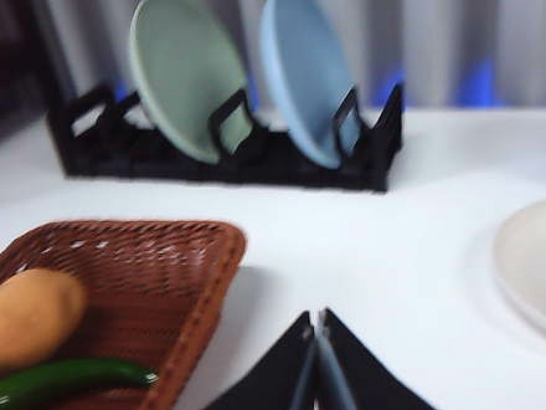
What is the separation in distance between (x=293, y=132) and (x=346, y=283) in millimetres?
172

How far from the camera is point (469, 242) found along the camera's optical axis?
1.631 ft

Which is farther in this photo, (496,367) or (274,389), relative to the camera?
(496,367)

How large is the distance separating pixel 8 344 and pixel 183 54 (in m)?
0.416

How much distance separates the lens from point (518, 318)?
0.405 metres

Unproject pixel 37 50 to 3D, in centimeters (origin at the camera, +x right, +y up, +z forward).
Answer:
(-36.3, 24.0, 91.1)

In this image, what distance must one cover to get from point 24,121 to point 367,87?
56.6 centimetres

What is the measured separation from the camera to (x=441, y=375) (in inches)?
14.58

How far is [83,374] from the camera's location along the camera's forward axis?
0.372 metres

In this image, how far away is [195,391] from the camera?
0.391 metres

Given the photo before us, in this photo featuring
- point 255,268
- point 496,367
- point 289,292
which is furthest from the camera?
point 255,268

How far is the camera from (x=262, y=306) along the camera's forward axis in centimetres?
46.3

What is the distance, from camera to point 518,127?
2.271 feet

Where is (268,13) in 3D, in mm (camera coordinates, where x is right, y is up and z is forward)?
(-4, 185, 548)

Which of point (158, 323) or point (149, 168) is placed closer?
point (158, 323)

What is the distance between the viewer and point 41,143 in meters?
0.858

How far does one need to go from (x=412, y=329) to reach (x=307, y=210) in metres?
0.208

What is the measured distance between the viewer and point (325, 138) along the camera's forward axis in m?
0.622

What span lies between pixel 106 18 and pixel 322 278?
2.017 feet

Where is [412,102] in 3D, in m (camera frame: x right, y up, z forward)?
(0.204, 0.150, 0.809)

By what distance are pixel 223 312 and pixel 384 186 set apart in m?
0.233

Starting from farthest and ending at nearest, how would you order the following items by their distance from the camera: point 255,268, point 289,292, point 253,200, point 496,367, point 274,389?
point 253,200, point 255,268, point 289,292, point 496,367, point 274,389

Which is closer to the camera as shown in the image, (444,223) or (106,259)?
(106,259)
